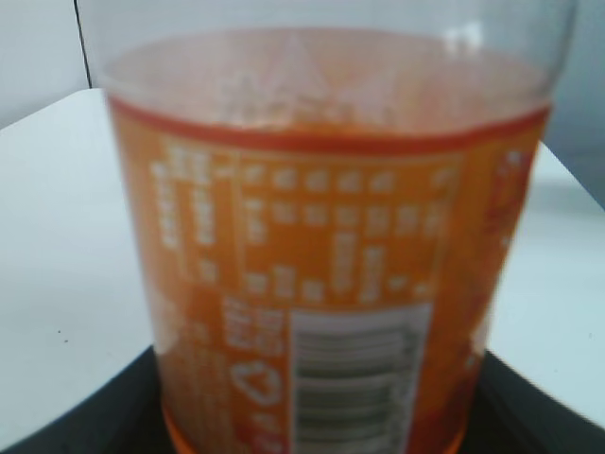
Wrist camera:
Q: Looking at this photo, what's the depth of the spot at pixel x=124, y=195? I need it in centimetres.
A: 37.2 centimetres
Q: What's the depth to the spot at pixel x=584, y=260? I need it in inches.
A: 12.1 inches
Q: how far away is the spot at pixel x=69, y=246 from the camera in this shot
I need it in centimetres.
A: 30.6 centimetres
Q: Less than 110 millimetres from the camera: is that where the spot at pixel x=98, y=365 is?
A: no
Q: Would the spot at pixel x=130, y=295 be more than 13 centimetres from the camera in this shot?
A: yes
